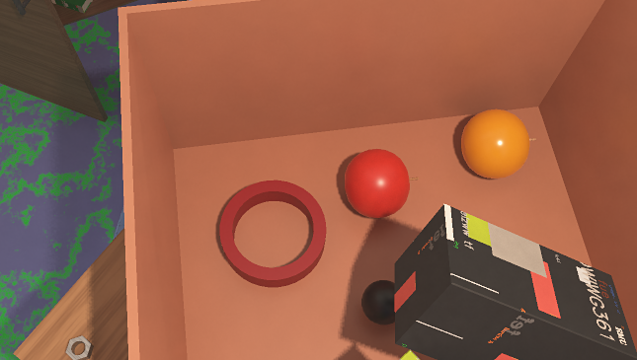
Determine whether the spot at pixel x=483, y=293 is positioned farther from the camera than the spot at pixel x=587, y=151. Return a boolean. Answer: false
If I drew a straight line from the ball located at x=379, y=302 to the box located at x=510, y=310, how long would it be in millimetres? No need to be exact. Digits only. Answer: 189
camera to the spot at pixel x=590, y=284 distance pls
Answer in millimetres. No need to be exact. Digits only. Answer: 475
Which would the camera see as farther away: the box located at x=510, y=310 or the nut located at x=73, y=345? Answer: nut
So how far is the nut located at x=73, y=345 from the spot at pixel x=632, y=121 in millimetres? No need to be exact. Digits only. Answer: 512
